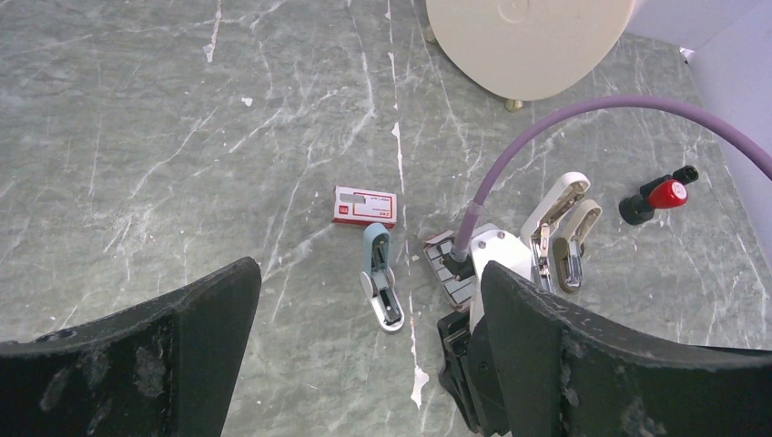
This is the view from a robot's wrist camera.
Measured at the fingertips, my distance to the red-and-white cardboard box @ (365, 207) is 11 inches.
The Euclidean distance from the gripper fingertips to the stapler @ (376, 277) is 10 inches.
